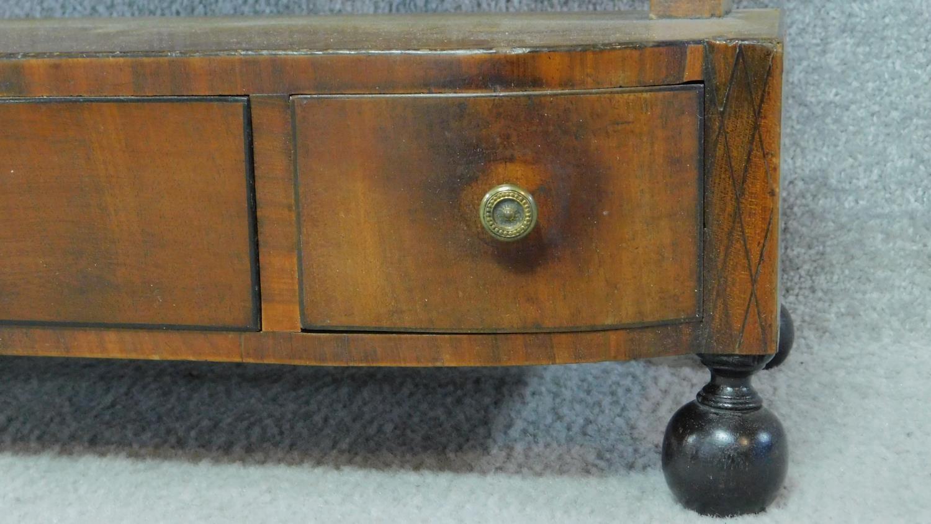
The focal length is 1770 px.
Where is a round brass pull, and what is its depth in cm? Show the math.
Location: (508, 212)
Edge pixels: (481, 200), (535, 225)
Size in the image = √((535 − 481)² + (225 − 200)²) = 60 px
Physical size ≈ 1.6 cm
Distance = focal length × physical size ÷ size in the image = 1770 × 1.6 ÷ 60 = 47.2 cm
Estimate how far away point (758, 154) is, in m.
0.496
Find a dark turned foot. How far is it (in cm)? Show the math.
Location: (726, 442)
Edge pixels: (720, 514), (733, 354)
Size in the image = √((733 − 720)² + (514 − 354)²) = 161 px
Physical size ≈ 4.9 cm
Distance = focal length × physical size ÷ size in the image = 1770 × 4.9 ÷ 161 = 53.9 cm
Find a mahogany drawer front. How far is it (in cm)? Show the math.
Location: (442, 180)
Edge pixels: (297, 216), (699, 205)
Size in the image = √((699 − 297)² + (216 − 205)²) = 402 px
Physical size ≈ 11.3 cm
Distance = focal length × physical size ÷ size in the image = 1770 × 11.3 ÷ 402 = 49.8 cm
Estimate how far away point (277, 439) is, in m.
0.631
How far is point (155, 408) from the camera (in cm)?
66.7
